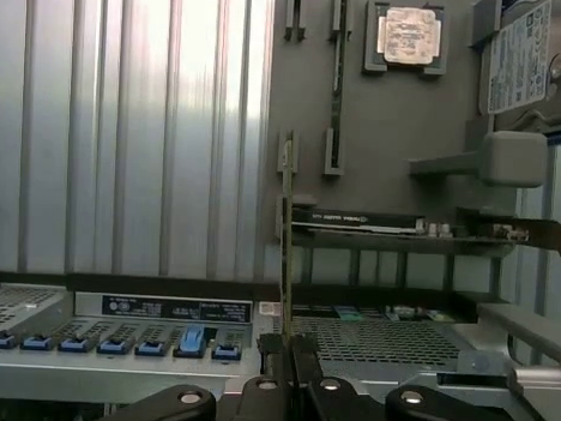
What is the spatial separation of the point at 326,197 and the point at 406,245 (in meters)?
0.079

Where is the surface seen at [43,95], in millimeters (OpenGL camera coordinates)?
(-196, 95, -380)

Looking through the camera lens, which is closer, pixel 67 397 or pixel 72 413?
pixel 67 397

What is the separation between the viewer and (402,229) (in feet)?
1.033

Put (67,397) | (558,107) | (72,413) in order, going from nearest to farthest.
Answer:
(67,397) < (558,107) < (72,413)

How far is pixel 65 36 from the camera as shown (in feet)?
1.244

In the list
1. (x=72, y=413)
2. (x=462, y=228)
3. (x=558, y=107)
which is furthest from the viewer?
(x=72, y=413)

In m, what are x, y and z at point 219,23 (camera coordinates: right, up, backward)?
(-0.050, 0.154, -0.384)

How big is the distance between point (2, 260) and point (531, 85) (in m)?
0.418

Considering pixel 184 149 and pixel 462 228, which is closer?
pixel 462 228

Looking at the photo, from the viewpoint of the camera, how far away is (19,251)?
383 millimetres

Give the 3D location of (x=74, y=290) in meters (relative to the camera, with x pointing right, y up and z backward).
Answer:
(-0.164, -0.064, -0.370)

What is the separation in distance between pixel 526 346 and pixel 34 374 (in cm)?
27.1

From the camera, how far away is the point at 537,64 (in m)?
0.300

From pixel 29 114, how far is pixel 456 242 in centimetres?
36.7

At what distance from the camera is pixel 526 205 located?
1.313 ft

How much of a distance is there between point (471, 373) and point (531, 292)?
194mm

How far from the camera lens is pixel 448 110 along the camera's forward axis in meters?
0.385

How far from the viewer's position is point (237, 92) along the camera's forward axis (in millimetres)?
386

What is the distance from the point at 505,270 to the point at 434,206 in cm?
8.5

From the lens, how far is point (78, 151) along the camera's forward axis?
383 mm

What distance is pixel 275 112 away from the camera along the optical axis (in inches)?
14.94
